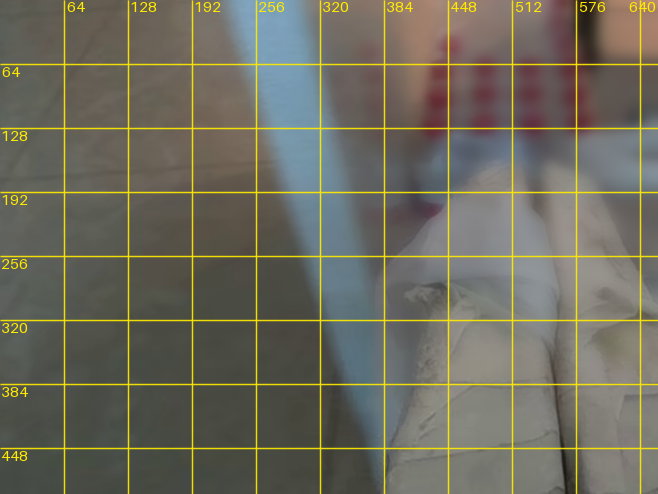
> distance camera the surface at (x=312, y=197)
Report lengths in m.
Approximately 0.49m.
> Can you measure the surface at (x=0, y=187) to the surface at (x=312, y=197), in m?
It's about 0.99m.
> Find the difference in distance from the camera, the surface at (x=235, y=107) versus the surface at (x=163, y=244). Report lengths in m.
Depth difference is 0.23m.
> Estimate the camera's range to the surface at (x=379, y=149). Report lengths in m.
Looks like 0.66m.
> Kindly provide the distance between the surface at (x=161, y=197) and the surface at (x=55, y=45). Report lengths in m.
approx 0.65m
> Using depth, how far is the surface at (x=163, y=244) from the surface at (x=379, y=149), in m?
roughly 0.58m
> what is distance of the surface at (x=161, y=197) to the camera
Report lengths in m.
Estimated at 1.24m.
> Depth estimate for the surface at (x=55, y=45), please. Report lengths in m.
Close to 1.68m.
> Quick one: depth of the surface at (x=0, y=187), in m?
Around 1.33m.
